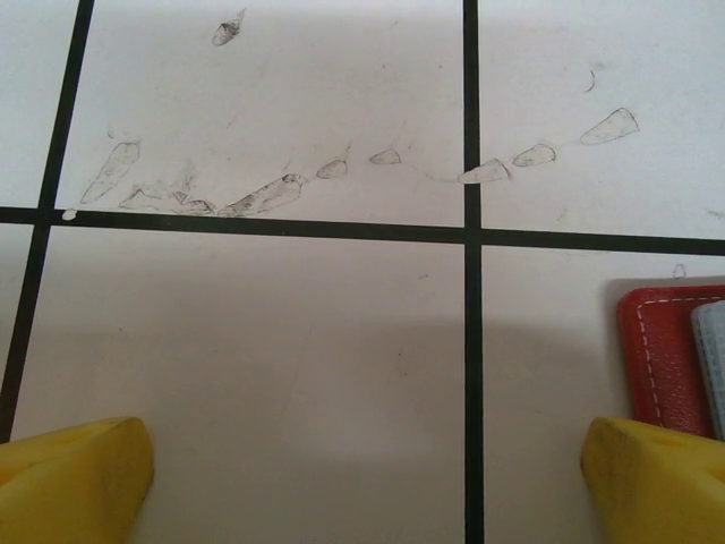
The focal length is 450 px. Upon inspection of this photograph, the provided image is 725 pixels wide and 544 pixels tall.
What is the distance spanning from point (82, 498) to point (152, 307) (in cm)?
4.0

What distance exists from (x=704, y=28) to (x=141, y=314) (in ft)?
0.515

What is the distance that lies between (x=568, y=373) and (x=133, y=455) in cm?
9.2

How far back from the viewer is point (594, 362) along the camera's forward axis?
98 millimetres

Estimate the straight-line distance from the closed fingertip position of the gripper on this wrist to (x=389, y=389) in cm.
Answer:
1.1

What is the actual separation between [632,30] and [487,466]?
115 millimetres

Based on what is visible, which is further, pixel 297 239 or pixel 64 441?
pixel 297 239

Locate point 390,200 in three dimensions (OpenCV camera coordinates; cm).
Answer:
(0.7, -1.7, 10.5)

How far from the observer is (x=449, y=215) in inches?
4.12

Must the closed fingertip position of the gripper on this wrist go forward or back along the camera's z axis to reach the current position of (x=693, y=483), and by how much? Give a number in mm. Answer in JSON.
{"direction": "back", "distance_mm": 29}

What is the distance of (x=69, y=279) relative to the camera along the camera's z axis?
0.101 meters

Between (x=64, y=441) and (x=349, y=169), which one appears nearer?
(x=64, y=441)

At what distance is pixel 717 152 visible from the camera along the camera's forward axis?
0.109 m

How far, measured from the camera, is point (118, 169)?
0.348 feet

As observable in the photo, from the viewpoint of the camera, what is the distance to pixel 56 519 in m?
0.067

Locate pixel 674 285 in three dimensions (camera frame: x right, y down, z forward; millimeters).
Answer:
(72, 2, 102)

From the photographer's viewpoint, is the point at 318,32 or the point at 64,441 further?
the point at 318,32

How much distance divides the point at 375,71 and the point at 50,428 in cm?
11.0

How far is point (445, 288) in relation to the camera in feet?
0.332

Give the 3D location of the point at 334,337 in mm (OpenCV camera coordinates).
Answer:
(-6, 14, 99)

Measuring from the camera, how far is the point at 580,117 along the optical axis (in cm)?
11.0

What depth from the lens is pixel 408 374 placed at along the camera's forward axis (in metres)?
0.097

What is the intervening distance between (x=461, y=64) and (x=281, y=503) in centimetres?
11.1

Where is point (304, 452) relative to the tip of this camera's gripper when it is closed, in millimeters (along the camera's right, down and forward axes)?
(-13, 3, 0)

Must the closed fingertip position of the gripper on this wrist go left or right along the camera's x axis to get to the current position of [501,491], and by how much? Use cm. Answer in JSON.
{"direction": "right", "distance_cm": 2.8}
